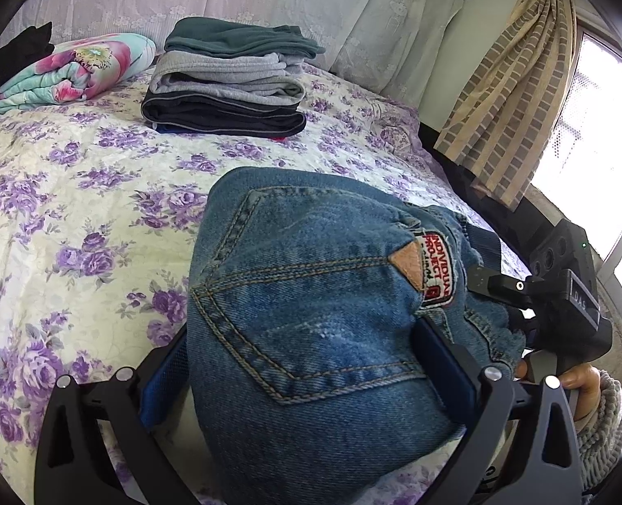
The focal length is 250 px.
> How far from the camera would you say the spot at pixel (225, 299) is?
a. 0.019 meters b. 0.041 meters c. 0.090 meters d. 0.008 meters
c
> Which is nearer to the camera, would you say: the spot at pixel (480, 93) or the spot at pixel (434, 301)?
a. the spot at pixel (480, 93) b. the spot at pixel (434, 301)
b
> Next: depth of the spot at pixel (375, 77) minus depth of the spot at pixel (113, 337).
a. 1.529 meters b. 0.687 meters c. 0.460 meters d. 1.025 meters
b
